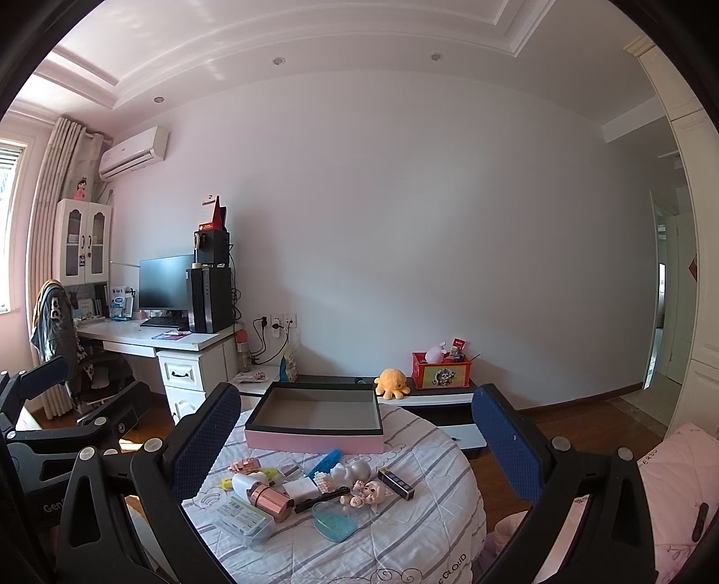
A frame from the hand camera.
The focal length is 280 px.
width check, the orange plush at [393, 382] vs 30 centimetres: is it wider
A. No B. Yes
A

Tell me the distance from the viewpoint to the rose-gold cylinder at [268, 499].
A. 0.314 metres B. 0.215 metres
A

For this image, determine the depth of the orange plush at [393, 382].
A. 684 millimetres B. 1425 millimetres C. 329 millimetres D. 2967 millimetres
B

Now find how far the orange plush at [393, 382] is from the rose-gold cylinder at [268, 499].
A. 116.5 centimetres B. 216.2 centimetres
A

